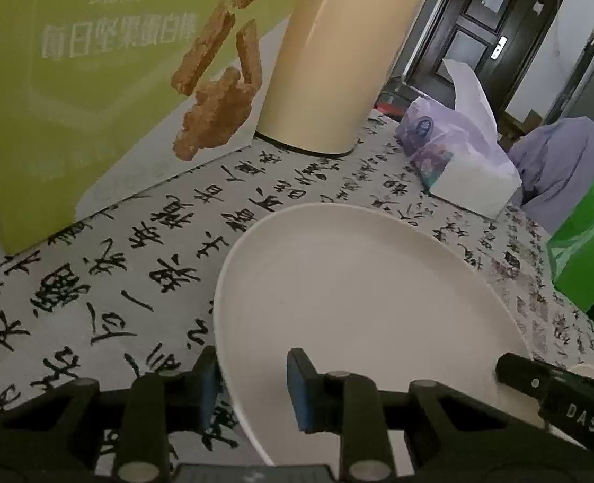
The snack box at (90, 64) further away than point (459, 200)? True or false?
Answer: false
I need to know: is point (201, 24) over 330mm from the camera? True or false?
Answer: false
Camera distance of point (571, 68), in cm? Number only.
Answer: 331.9
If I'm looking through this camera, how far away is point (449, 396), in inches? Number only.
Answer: 3.4
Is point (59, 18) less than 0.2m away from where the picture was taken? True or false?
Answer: true
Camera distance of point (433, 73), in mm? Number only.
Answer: 4243
